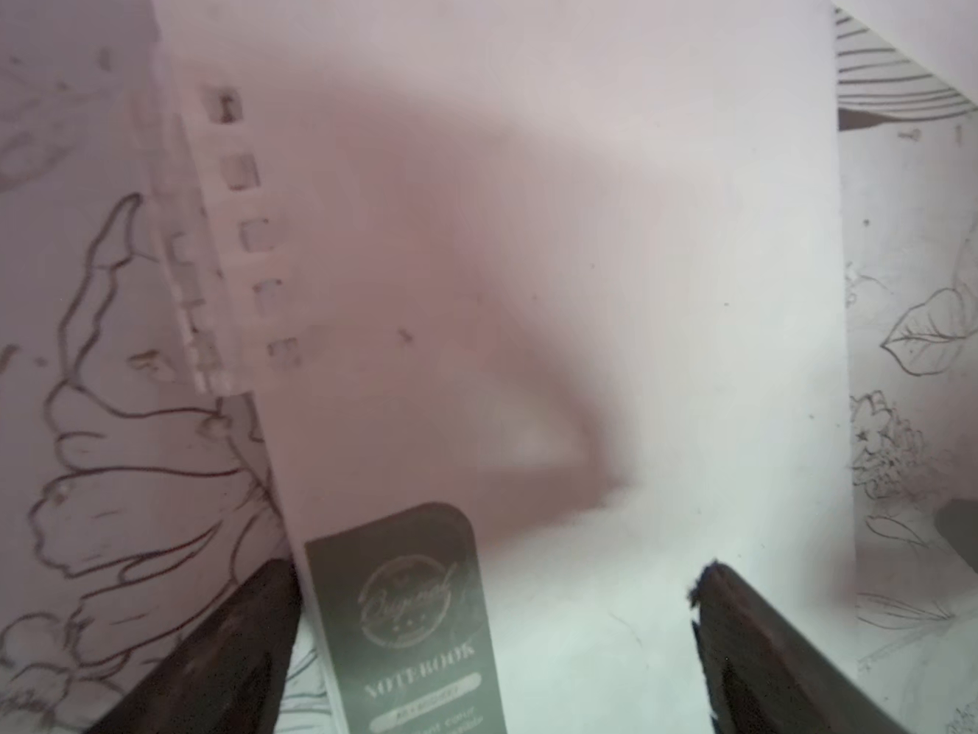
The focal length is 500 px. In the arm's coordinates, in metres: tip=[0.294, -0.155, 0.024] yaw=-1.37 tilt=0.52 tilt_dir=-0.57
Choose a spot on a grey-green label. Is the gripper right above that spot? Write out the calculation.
Grey-green label: at (407, 627)
Where the gripper would land: (481, 555)
Error right in the image ≈ -0.016 m
Error up in the image ≈ -0.012 m
Image right, in the arm's axes = (cos(yaw), sin(yaw)) = (cos(-1.37), sin(-1.37)) = (0.199, -0.980)
Image up, in the arm's axes = (-sin(yaw), cos(yaw)) = (0.980, 0.199)
Move = error right × image right + error up × image up = -0.016 × (0.199, -0.980) + (-0.012) × (0.980, 0.199) = (-0.015, 0.013) m
New position = tip + move = (0.294, -0.155) + (-0.015, 0.013) = (0.279, -0.142) m
Distance to move = √((-0.015)² + 0.013²) = 0.01985 m
Lined up (within 0.02 m)? 0.01985 < 0.02, so yes
